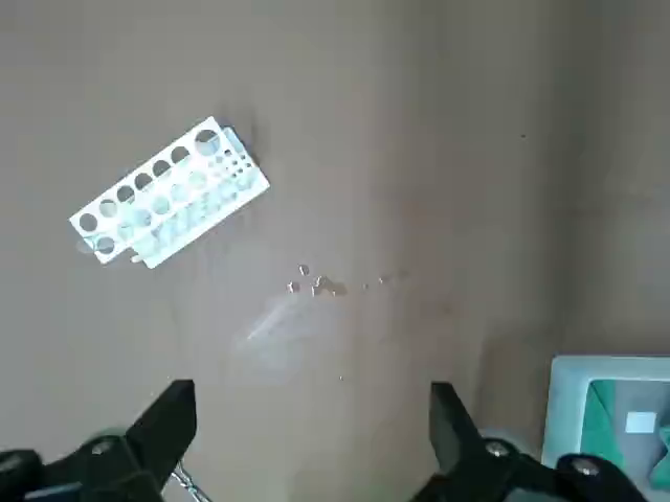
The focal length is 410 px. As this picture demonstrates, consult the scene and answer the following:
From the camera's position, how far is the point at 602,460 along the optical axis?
0.090 m

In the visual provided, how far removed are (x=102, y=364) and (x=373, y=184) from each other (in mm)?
503

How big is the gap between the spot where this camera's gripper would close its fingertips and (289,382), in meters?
0.507

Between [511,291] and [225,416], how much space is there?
488 millimetres

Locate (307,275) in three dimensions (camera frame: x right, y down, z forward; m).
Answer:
(-0.044, 0.028, 0.607)

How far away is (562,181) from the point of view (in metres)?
0.583

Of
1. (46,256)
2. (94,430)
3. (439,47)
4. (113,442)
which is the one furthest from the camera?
(94,430)

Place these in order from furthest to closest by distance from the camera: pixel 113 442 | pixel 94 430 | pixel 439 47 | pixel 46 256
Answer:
pixel 94 430, pixel 46 256, pixel 439 47, pixel 113 442

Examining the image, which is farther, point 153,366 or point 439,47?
point 153,366

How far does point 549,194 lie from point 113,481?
2.070 ft

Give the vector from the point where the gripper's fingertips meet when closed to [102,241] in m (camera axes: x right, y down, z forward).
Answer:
(-0.285, -0.070, 0.347)

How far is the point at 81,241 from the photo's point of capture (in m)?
0.596

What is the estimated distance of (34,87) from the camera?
55.8 centimetres

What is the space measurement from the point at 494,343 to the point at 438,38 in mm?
452

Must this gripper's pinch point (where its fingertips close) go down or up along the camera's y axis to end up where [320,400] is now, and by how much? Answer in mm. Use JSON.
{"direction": "down", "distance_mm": 177}

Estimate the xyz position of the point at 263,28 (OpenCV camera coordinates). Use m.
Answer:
(-0.099, -0.309, 0.546)

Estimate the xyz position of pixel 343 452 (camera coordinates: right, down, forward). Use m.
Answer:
(0.012, 0.319, 0.660)

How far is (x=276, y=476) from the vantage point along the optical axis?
66.7 cm

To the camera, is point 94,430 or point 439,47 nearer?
point 439,47

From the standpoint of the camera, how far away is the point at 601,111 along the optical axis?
1.855 ft

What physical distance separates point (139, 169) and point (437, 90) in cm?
40.3

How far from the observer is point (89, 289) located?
2.000ft

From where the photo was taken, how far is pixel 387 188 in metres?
0.585

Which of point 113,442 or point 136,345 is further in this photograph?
point 136,345

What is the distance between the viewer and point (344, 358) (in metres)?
0.631

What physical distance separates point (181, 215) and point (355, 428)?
1.397 feet

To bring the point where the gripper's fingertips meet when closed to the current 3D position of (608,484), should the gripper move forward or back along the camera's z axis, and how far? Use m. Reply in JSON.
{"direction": "back", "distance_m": 0.072}
